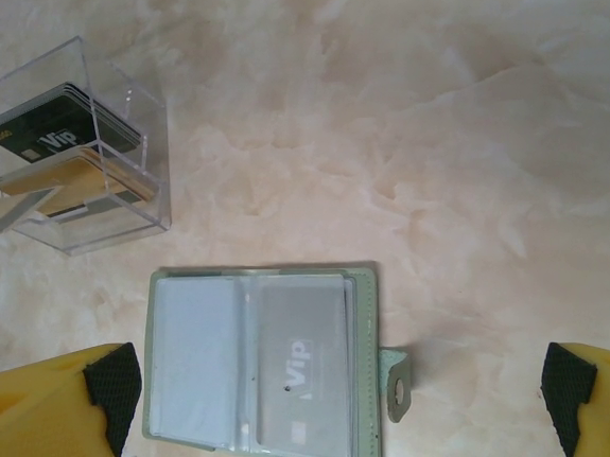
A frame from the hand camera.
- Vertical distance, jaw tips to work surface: 0.121 m
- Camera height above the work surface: 0.211 m
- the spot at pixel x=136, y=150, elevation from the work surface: 0.019 m
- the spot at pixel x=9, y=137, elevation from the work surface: 0.062 m
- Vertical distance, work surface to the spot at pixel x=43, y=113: 0.064 m
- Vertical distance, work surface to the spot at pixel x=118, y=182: 0.030 m
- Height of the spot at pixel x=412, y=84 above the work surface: 0.000 m
